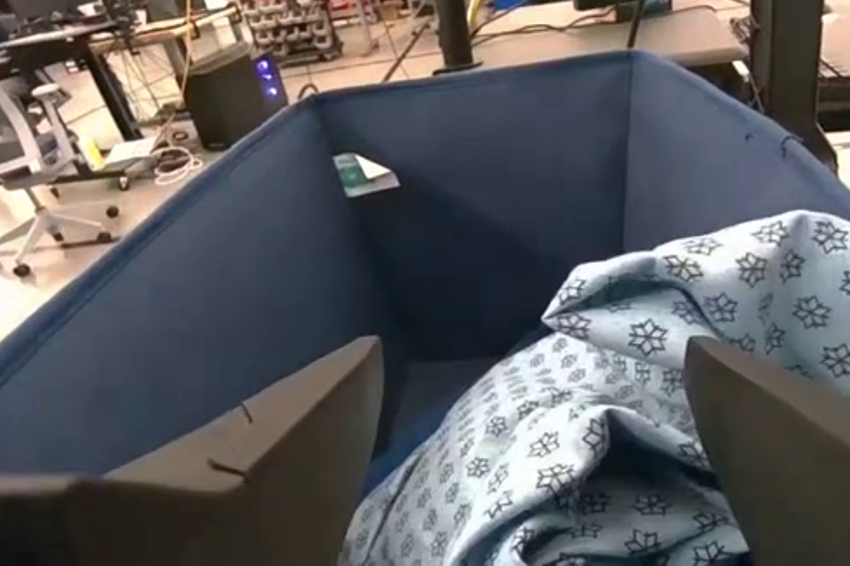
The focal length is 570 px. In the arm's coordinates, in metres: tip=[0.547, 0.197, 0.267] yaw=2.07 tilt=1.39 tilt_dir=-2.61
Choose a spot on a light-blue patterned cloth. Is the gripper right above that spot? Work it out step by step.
Light-blue patterned cloth: pixel (725, 308)
Going straight down, the gripper lands at: (562, 487)
Gap right in the picture ≈ 0.049 m
Gap up in the picture ≈ 0.035 m
Picture right, in the arm's axes = (cos(yaw), sin(yaw)) = (cos(2.07), sin(2.07)) = (-0.479, 0.878)
Picture up, in the arm's axes = (-sin(yaw), cos(yaw)) = (-0.878, -0.479)
Move = gap right × picture right + gap up × picture up = 0.049 × (-0.479, 0.878) + 0.035 × (-0.878, -0.479) = (-0.054, 0.026) m
New position = tip + move = (0.547, 0.197) + (-0.054, 0.026) = (0.493, 0.223) m
Length of the move = √((-0.054)² + 0.026²) = 0.060 m
Lined up (within 0.02 m)? 0.060 ≥ 0.02, so no
